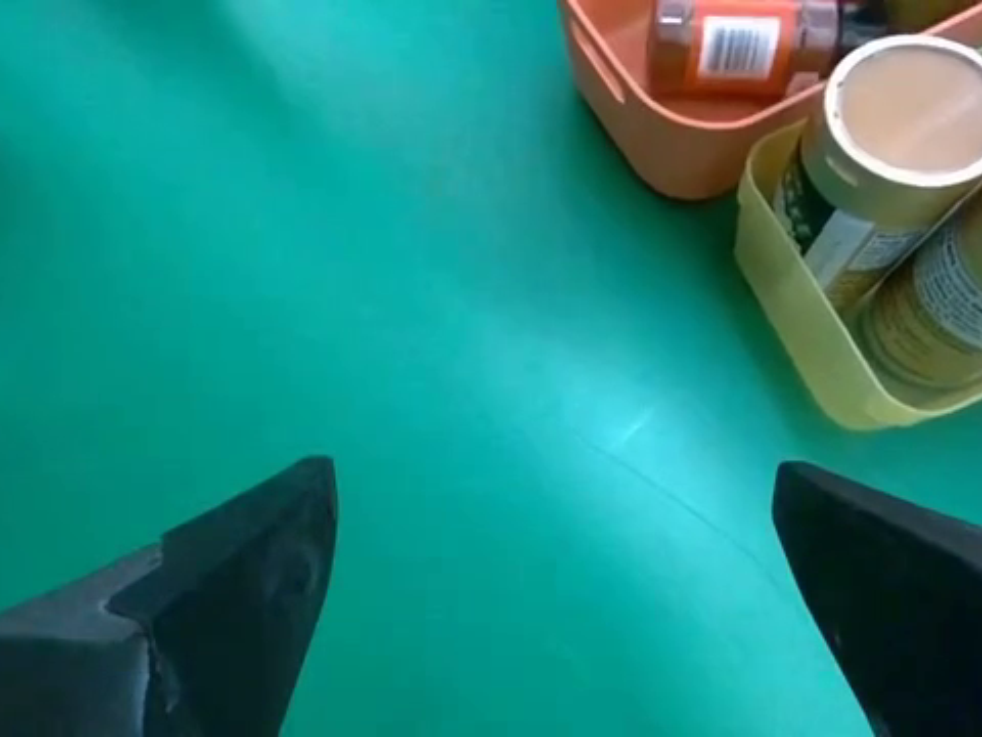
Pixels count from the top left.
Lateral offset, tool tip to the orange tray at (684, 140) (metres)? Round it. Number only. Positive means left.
-0.06
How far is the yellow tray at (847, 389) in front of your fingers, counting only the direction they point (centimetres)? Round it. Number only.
15
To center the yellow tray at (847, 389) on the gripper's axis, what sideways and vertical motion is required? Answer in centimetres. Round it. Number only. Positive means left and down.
(-13, 4)
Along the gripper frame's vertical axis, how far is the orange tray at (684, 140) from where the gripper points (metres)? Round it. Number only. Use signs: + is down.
-0.05
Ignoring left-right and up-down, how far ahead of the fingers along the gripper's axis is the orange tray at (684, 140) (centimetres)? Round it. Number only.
19
